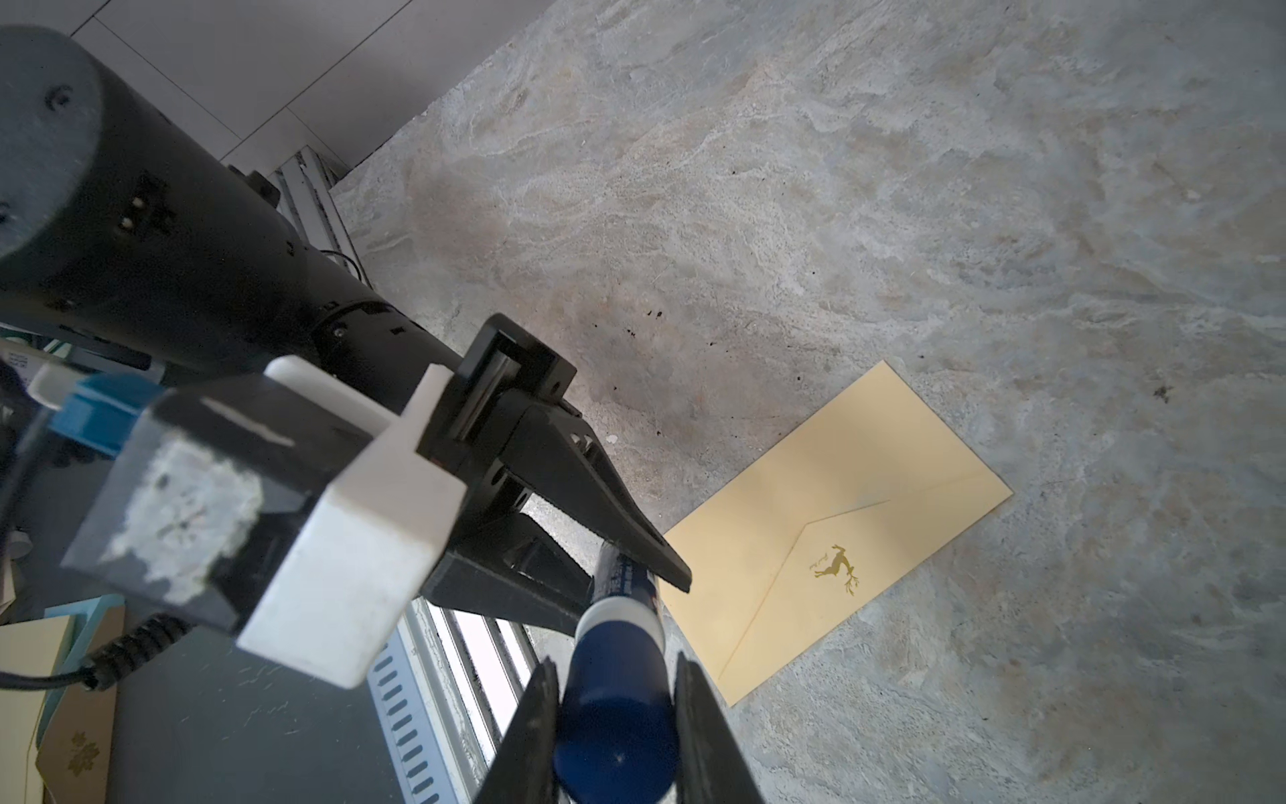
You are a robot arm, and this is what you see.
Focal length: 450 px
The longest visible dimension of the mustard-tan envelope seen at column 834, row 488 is 22.1 cm.
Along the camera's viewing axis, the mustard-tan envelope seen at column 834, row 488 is 30.9 cm out.
